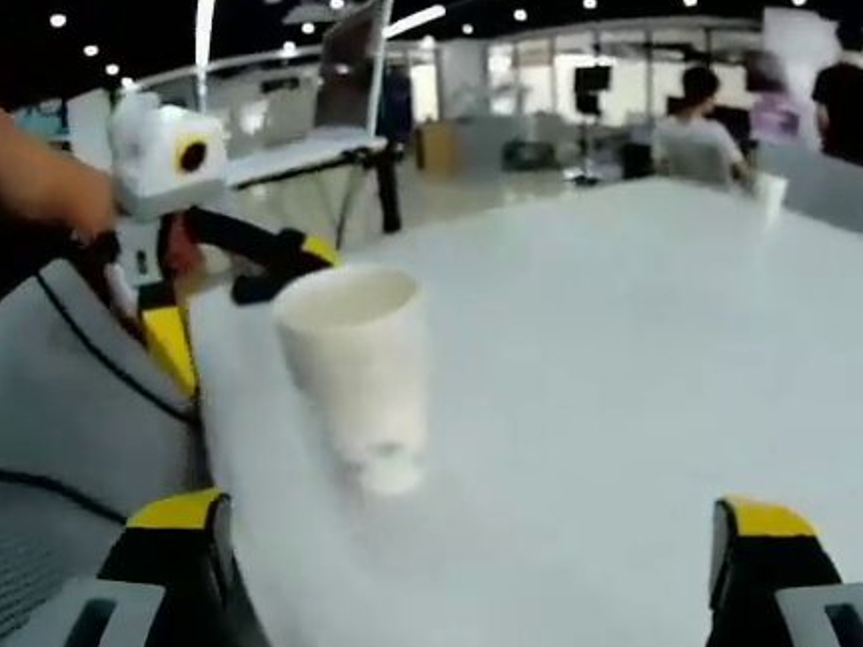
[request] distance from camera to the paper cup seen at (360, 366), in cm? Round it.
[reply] I'd say 17 centimeters.
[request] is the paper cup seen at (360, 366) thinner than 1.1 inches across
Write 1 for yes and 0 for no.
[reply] 0
